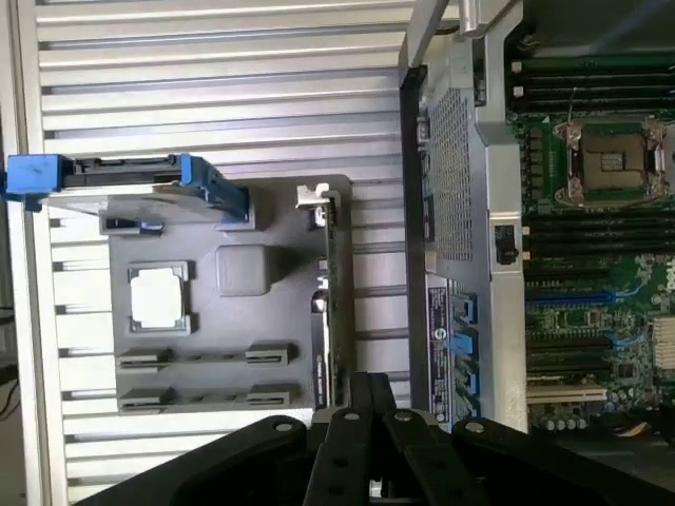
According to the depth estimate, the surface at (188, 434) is 37.9 cm from the camera.
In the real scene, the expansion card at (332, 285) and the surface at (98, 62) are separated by 30.2 cm, point to point.
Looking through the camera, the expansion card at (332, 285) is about 30.8 cm away.
